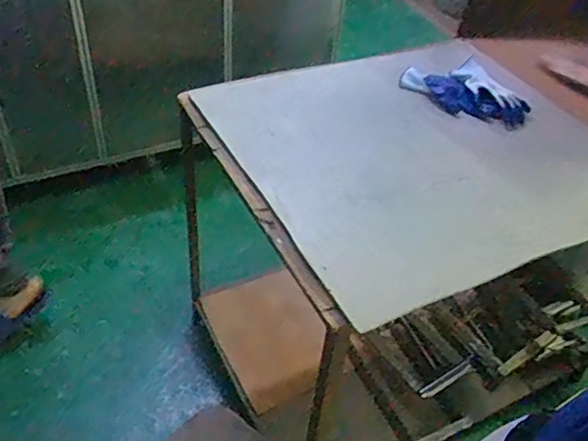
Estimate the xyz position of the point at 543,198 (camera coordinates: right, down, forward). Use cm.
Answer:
(57.2, -4.9, 135.7)

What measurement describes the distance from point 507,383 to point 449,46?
960 mm

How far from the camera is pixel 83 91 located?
7.451 feet

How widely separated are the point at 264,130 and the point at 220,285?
61.7 cm

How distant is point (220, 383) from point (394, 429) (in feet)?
1.691

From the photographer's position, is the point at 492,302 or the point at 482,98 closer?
the point at 482,98

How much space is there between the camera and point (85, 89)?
227.1 centimetres

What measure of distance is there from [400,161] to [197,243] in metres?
0.702

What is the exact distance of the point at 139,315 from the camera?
69.97 inches

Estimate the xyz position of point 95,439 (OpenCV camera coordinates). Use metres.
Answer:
(-0.530, 0.584, 1.577)

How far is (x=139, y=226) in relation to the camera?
74.85 inches

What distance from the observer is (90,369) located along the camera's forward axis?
168.8cm

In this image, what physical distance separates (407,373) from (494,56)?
905 mm

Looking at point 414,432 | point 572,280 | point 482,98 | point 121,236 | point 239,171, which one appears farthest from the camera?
point 121,236

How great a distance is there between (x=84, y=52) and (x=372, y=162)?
123.0 centimetres

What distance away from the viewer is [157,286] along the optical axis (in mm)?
1820

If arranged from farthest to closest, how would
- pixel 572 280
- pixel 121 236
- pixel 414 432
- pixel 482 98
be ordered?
1. pixel 121 236
2. pixel 572 280
3. pixel 414 432
4. pixel 482 98

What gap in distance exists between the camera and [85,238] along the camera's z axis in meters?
1.843

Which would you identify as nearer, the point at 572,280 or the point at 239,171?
the point at 239,171

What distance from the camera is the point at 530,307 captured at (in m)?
1.751

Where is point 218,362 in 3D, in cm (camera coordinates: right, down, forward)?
(-22.6, 42.3, 177.2)

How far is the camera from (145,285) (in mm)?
1817

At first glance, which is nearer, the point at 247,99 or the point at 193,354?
the point at 247,99
